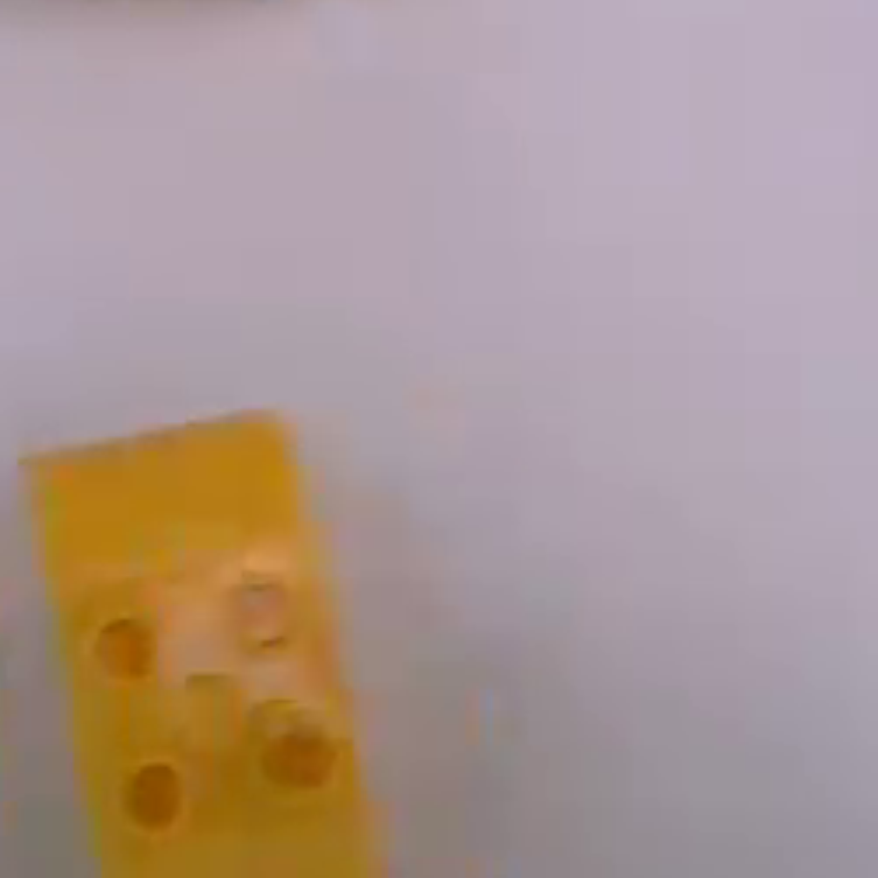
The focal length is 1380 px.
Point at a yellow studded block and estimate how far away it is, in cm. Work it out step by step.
Location: (232, 820)
Edge pixels: (71, 716), (338, 663)
Span in pixels = √((338 − 71)² + (716 − 663)²) = 272 px
True span ≈ 3.1 cm
Distance = focal length × true span / span in pixels = 1380 × 3.1 / 272 = 15.7 cm
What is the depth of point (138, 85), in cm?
18.7
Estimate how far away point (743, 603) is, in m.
0.193
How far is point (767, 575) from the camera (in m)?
0.194
